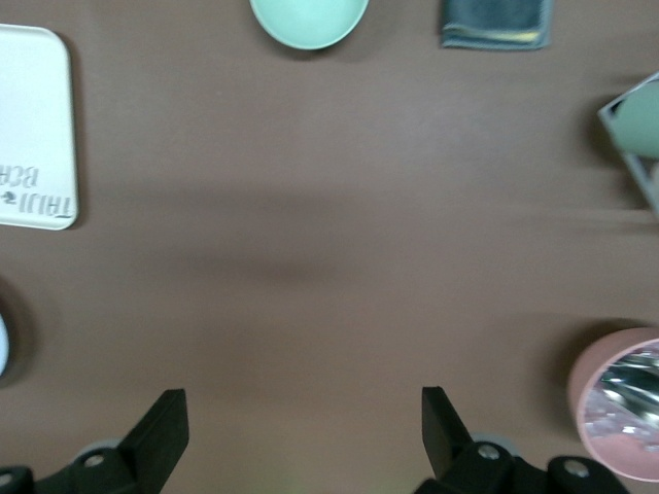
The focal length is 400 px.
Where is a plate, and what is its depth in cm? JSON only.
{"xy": [305, 25], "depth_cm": 48.7}
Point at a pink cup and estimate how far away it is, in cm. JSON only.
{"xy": [619, 452], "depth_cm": 53.3}
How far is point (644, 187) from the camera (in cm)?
48.5
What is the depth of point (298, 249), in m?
0.560
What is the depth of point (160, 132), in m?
0.539
